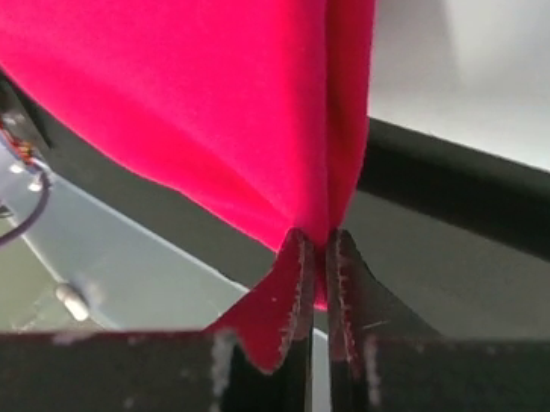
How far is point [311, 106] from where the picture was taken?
Point [311, 106] sits 0.158 m from the camera.
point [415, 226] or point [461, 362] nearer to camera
The nearer to the camera, of point [415, 226] and point [461, 362], is point [461, 362].
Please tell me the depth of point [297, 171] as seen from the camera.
Looking through the camera, point [297, 171] is about 0.167 m away.
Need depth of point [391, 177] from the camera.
The z-distance from the camera to point [391, 177] is 0.211 m.
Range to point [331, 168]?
In this image, the depth of point [331, 168] is roughly 0.163 m.
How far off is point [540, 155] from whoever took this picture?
Seen from the camera, point [540, 155] lies at a depth of 0.159 m.
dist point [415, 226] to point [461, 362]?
The distance separating point [415, 226] and point [461, 362] is roughly 0.181 m.
